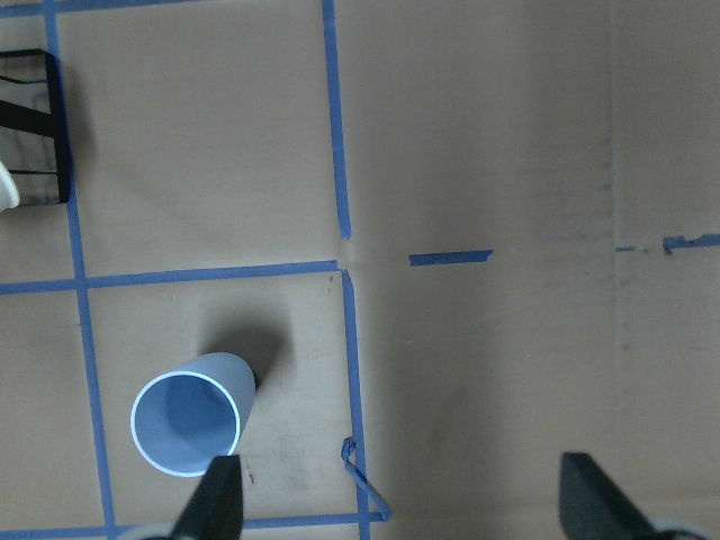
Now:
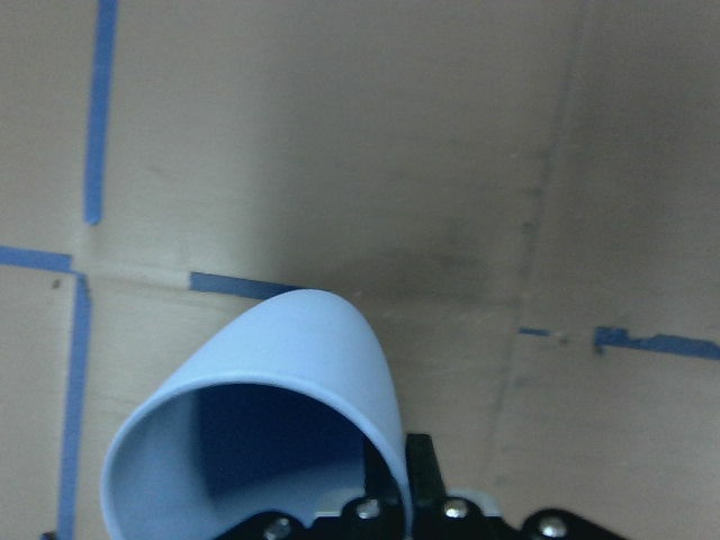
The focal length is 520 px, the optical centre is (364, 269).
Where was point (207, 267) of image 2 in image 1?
[418, 250]
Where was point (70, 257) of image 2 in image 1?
[336, 261]
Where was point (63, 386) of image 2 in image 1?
[342, 341]
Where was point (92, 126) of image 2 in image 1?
[340, 181]
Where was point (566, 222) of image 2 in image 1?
[630, 178]
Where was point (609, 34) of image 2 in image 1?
[631, 64]
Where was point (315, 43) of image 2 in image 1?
[461, 106]
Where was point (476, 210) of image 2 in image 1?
[574, 182]
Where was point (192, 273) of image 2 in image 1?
[410, 256]
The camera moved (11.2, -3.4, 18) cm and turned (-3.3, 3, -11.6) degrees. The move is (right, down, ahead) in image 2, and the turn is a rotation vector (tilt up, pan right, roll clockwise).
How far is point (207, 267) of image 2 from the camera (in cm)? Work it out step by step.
Same point in image 1: (418, 250)
Lens distortion: small
Without the rotation = (418, 250) rotated by (3.3, -3, 11.6) degrees = (397, 229)
Shift in x = 397 - 207 = 190 px
Pixels from centre = 397 - 364 = 33 px
Depth = (focal length * move right - pixels from centre * move ahead) / shift = (520 * 11.2 - 33 * 18) / 190 = (5824 - 594) / 190 = 5230 / 190 = 27.5 cm
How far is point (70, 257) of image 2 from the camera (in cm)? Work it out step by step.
Same point in image 1: (336, 261)
Lens distortion: small
Without the rotation = (336, 261) rotated by (3.3, -3, 11.6) degrees = (314, 223)
Shift in x = 314 - 70 = 244 px
Pixels from centre = 314 - 364 = -50 px
Depth = (focal length * move right - pixels from centre * move ahead) / shift = (520 * 11.2 - (-50) * 18) / 244 = (5824 - (-900)) / 244 = 6724 / 244 = 27.6 cm
